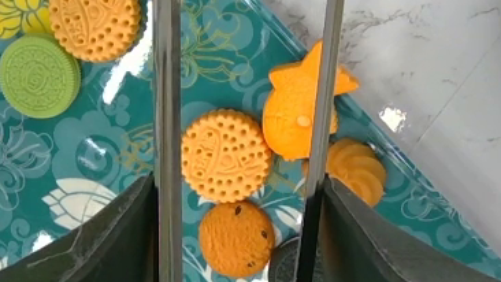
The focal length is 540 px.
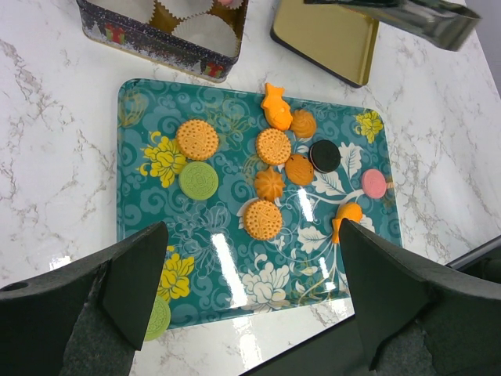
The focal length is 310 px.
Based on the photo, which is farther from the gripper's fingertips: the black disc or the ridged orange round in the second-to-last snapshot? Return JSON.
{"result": "black disc"}
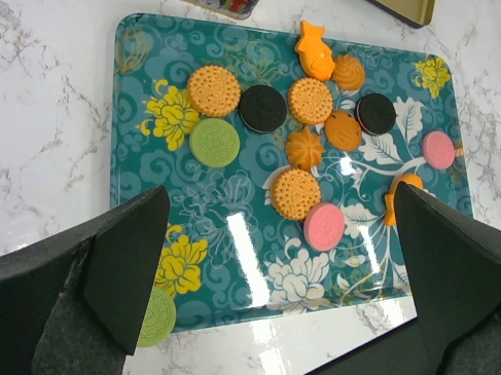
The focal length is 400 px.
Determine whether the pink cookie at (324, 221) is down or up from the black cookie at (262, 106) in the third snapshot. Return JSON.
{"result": "down"}
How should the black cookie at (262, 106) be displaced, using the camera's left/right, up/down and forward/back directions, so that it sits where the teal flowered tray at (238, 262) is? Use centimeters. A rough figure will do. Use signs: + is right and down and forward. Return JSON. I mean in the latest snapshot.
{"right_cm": -2, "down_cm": 14, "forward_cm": -3}
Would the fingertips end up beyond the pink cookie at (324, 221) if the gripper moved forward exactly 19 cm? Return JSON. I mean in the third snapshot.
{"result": true}
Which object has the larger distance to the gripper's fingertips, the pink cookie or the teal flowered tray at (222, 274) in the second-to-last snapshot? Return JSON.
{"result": "pink cookie"}
